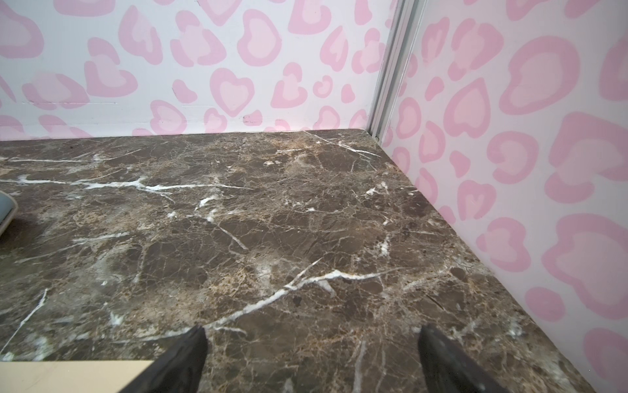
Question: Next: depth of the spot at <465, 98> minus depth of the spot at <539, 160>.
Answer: 7.1 cm.

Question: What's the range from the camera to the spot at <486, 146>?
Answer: 29.1 cm.

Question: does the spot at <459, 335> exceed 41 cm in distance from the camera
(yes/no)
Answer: No.

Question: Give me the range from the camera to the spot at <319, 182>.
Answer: 31.6 cm.

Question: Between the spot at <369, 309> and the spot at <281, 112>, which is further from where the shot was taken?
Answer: The spot at <281, 112>.

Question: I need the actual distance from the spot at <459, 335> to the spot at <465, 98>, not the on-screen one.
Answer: 28.7 cm.

